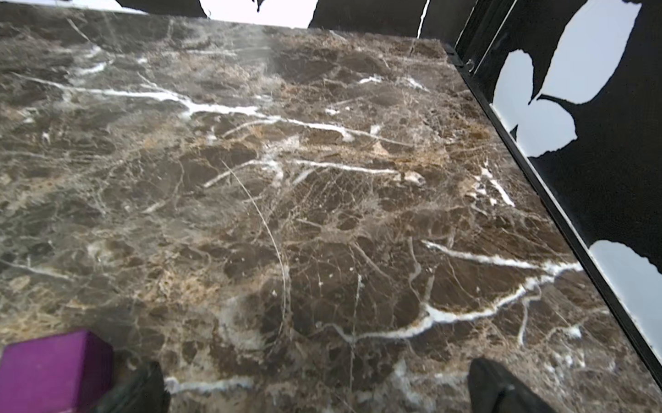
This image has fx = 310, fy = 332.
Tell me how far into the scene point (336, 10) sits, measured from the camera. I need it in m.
Somewhere near 0.37 meters.

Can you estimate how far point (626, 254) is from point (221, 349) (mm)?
Best guess: 321 millimeters.

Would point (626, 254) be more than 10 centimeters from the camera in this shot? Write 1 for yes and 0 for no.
1

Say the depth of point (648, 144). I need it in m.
About 0.25 meters from the camera.

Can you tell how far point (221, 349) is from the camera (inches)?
6 inches, roughly.

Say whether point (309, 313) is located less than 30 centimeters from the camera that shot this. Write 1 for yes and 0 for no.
1

